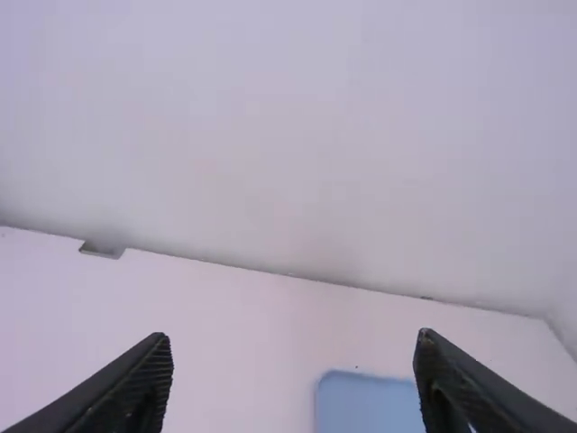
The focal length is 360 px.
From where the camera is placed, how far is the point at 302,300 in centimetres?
57.1

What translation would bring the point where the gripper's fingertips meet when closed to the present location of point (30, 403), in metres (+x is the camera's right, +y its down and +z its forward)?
(-0.272, 0.156, 0.271)

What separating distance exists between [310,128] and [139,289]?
34.2 centimetres

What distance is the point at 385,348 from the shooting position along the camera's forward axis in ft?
1.719

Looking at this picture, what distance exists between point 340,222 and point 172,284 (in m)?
0.281

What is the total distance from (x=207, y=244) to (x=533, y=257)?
1.848 ft

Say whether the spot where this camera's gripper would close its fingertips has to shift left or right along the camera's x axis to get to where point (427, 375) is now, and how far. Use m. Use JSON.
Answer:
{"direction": "right", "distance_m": 0.033}

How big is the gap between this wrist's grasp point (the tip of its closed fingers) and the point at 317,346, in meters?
0.434

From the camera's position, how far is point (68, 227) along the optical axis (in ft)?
1.948

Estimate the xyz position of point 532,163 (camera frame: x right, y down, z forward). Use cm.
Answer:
(35.6, -8.4, 51.4)

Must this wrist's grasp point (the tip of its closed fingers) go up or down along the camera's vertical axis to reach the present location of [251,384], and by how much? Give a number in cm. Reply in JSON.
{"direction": "down", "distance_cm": 16.8}

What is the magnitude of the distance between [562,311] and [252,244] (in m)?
0.572

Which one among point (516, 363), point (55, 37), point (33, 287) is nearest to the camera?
point (55, 37)

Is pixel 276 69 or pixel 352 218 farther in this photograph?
pixel 352 218

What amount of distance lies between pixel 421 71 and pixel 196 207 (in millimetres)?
380

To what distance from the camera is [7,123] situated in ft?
1.646

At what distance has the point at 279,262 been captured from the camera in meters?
0.625

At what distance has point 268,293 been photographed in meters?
0.569

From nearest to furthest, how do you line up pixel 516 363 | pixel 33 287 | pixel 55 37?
pixel 55 37 → pixel 33 287 → pixel 516 363

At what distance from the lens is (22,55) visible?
0.453m

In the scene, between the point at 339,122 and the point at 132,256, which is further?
the point at 132,256

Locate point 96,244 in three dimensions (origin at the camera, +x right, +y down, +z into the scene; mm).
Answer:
(-332, 42, 603)

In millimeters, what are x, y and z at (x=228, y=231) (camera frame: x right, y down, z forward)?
(-102, 18, 593)

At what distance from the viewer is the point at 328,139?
504 millimetres

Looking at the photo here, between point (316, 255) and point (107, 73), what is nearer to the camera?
point (107, 73)

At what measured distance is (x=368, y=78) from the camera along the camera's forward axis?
457 millimetres

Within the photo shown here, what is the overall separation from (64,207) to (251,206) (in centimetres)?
30.9
